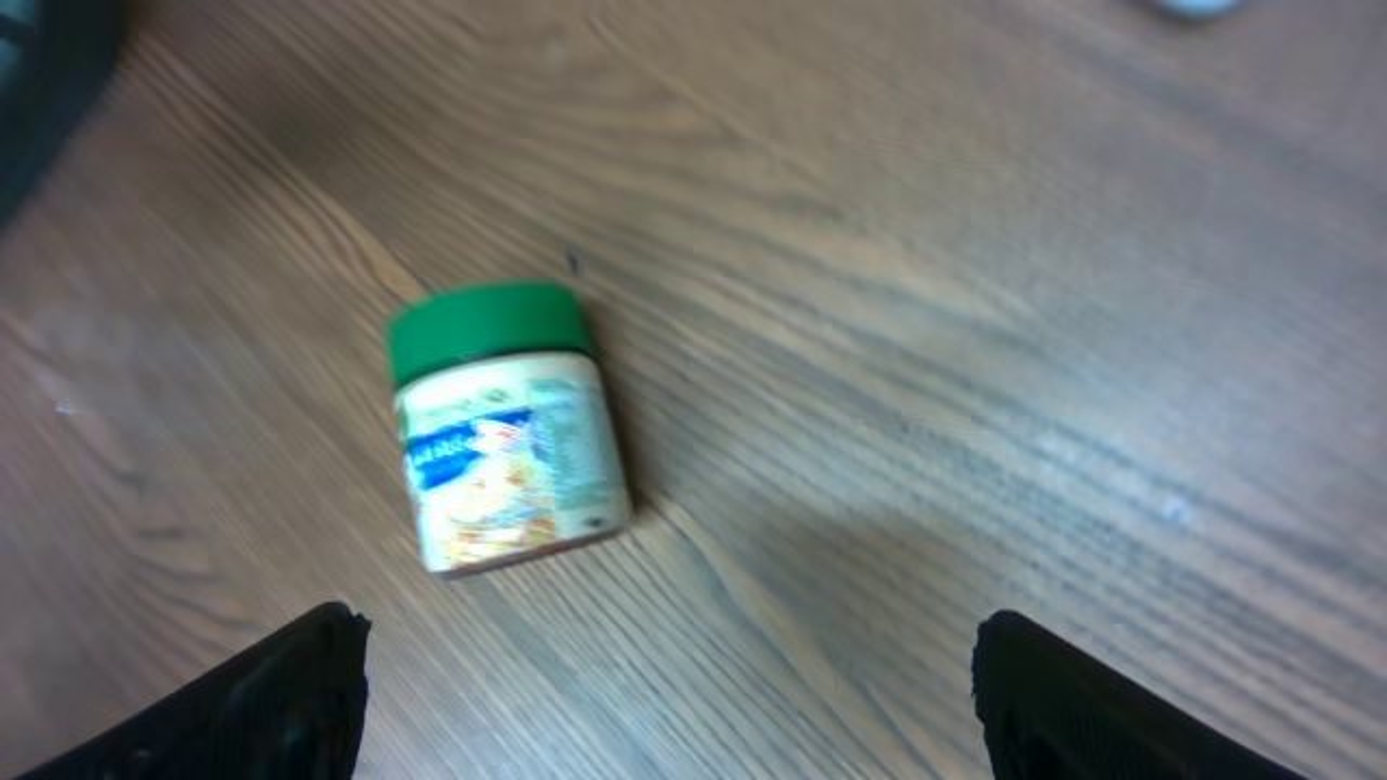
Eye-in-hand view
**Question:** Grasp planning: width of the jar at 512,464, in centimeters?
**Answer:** 6.2 cm

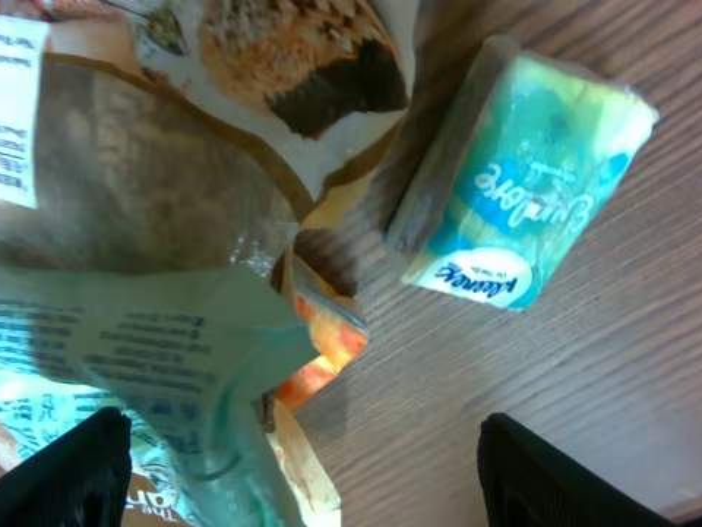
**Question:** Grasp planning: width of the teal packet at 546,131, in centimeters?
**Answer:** 5.1 cm

